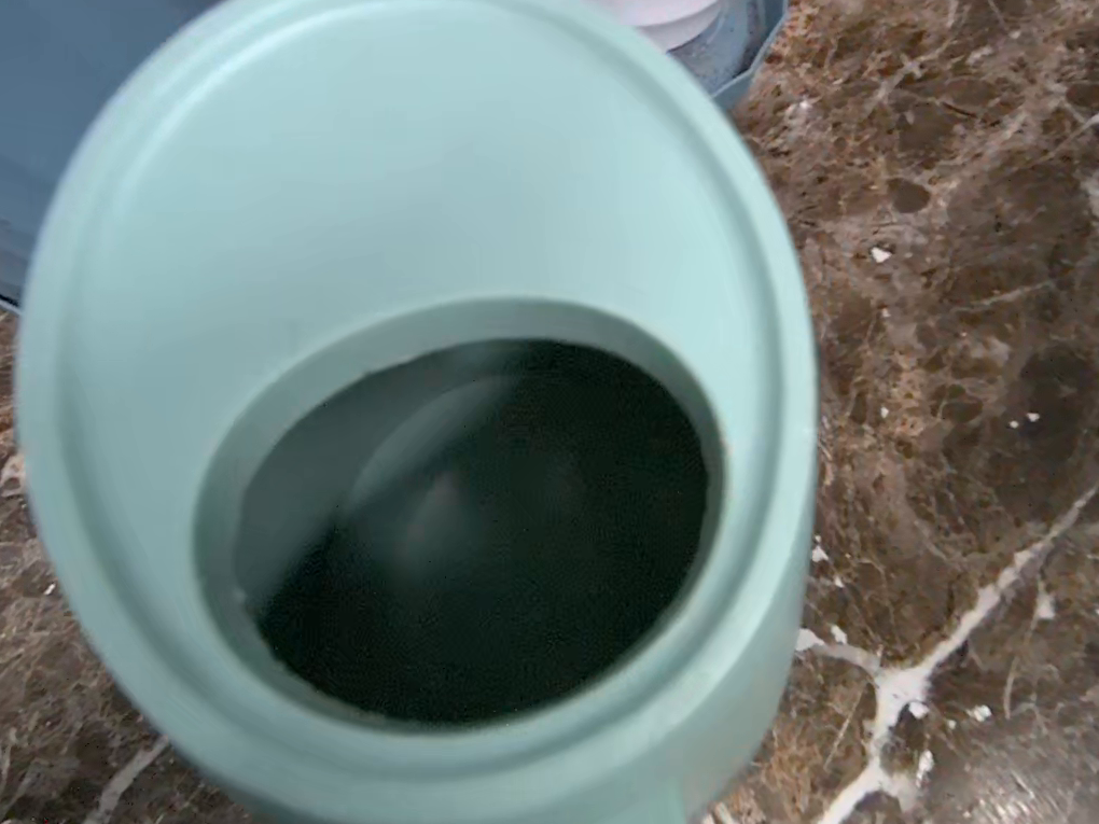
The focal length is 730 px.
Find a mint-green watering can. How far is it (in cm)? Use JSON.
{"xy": [472, 178], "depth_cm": 8.0}
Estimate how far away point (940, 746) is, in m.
0.224
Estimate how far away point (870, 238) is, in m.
0.282
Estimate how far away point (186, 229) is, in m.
0.075
